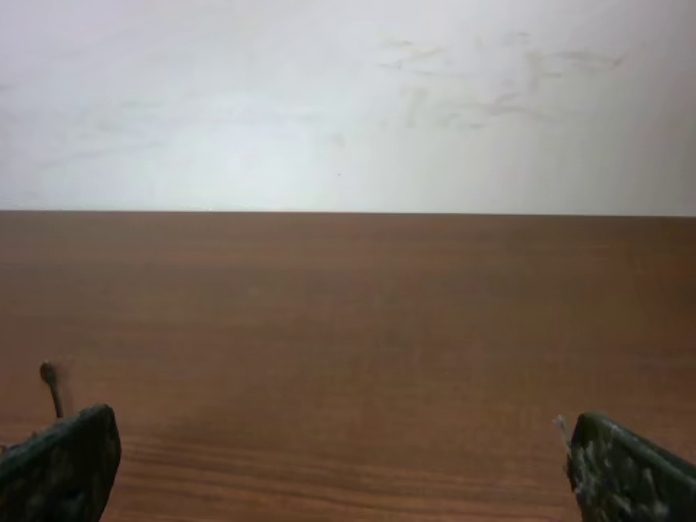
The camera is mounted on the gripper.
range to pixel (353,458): 0.293 meters
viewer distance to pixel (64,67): 0.584 meters
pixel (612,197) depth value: 0.586 meters
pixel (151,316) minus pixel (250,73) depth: -0.123 meters
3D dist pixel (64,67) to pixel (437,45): 0.459 meters
